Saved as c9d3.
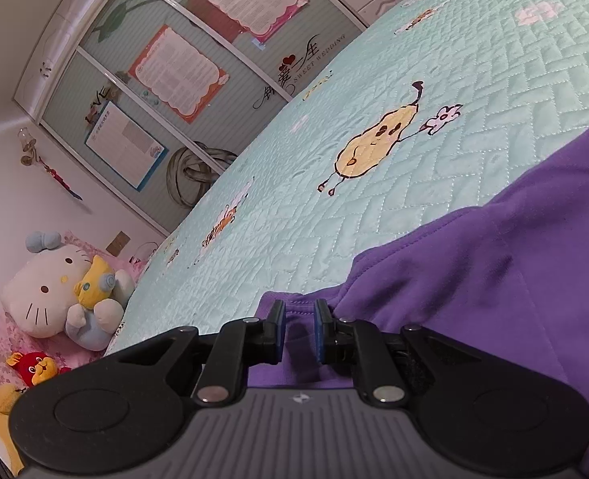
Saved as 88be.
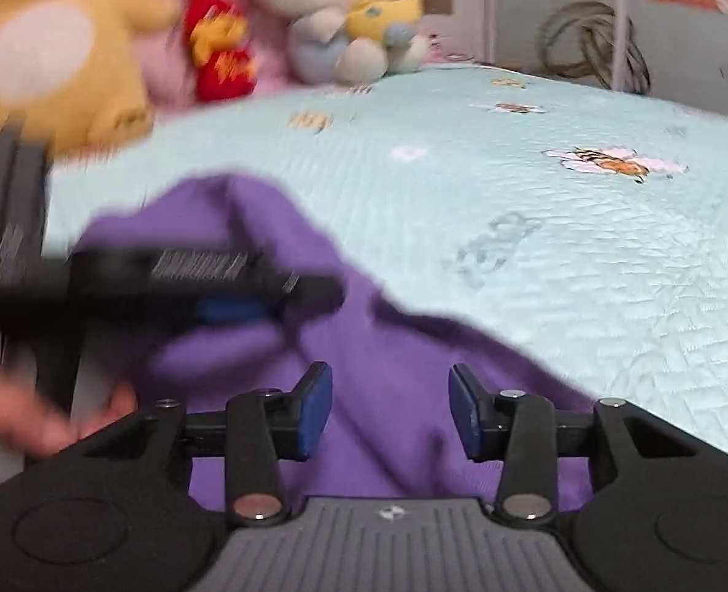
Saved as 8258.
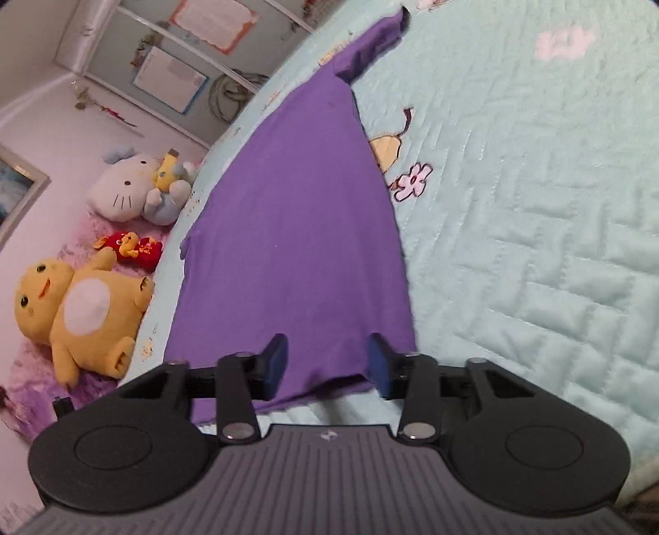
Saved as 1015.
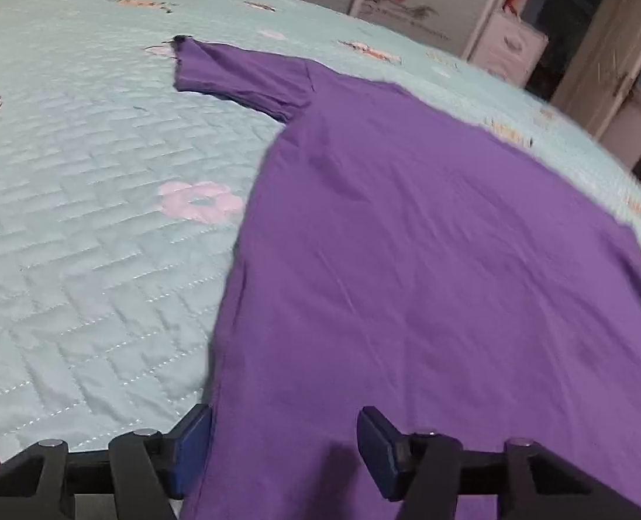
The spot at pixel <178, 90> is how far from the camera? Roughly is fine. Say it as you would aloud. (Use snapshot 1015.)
Thirty-six centimetres.

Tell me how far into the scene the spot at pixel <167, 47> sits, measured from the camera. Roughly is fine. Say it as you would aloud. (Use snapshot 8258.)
One hundred seventy-five centimetres.

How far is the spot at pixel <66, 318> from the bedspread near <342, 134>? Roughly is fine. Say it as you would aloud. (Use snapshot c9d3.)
One hundred fifteen centimetres.

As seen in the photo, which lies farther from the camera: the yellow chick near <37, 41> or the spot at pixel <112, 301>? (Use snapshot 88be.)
The yellow chick near <37, 41>.

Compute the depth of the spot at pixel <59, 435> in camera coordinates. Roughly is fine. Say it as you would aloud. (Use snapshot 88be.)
Fifteen centimetres.

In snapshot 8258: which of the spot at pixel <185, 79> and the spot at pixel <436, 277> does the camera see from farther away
The spot at pixel <185, 79>.

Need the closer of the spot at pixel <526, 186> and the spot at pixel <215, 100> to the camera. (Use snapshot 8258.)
The spot at pixel <526, 186>.

